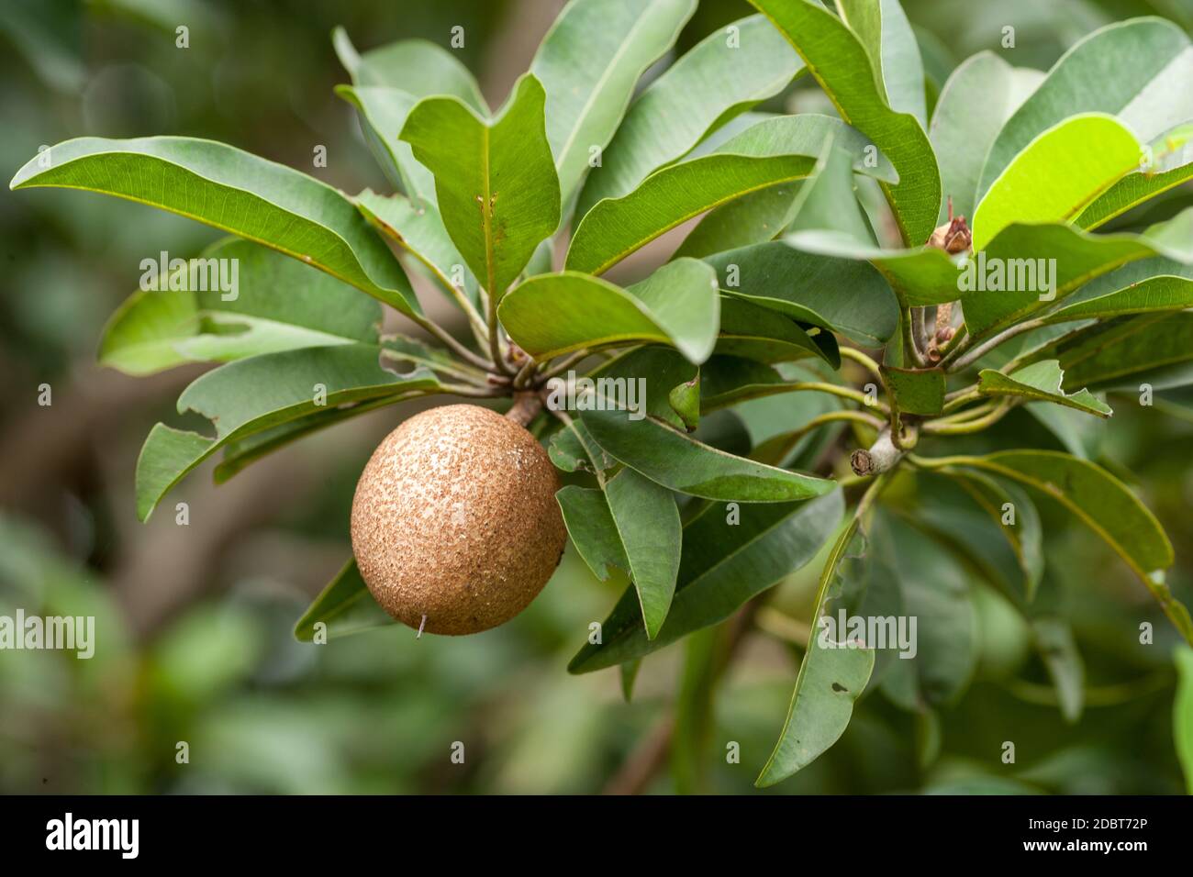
3D dist the dark green leaf at 231,202 to the sapodilla fruit at 457,519 ... 10.9 centimetres
the dark green leaf at 231,202 range from camera ... 47.4 centimetres
the sapodilla fruit depth estimate ... 47.1 centimetres
the surface at 799,743 distance from viewpoint ... 46.1 centimetres
depth to the surface at 954,186 ... 53.8 centimetres
the surface at 888,130 distance from lens ... 46.1 centimetres
